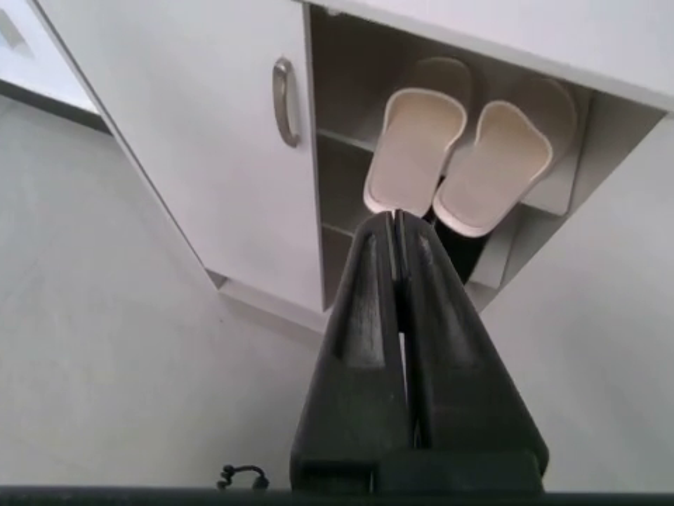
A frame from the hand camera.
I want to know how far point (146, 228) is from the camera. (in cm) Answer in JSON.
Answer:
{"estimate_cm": 107.4}
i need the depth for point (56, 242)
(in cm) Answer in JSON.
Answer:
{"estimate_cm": 108.2}
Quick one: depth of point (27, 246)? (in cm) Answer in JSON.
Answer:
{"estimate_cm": 108.4}
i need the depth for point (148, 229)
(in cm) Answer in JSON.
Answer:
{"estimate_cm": 107.3}
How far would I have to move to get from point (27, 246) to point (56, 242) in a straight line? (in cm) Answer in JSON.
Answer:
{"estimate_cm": 6.9}
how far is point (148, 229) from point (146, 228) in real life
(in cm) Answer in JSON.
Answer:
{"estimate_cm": 0.5}
